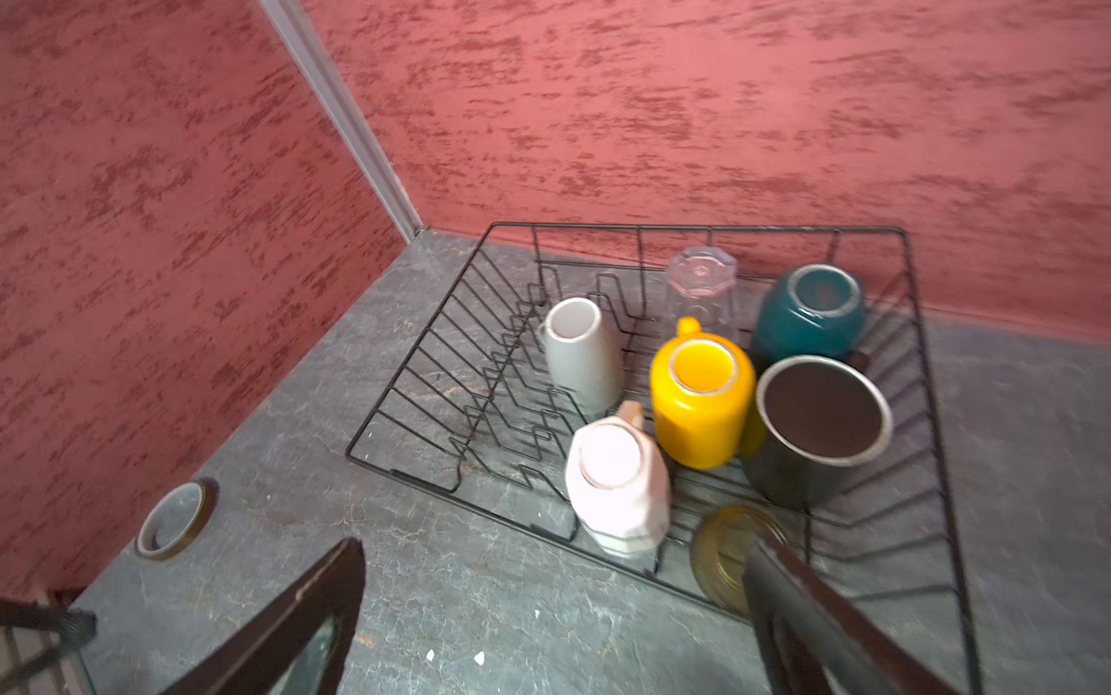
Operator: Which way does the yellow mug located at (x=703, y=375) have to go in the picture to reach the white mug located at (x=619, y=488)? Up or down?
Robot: down
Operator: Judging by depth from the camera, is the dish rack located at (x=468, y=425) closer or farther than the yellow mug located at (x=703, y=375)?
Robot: farther
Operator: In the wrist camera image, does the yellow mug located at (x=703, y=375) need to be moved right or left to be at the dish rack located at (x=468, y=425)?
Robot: left
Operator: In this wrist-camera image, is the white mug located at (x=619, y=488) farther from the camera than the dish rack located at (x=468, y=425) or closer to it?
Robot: closer
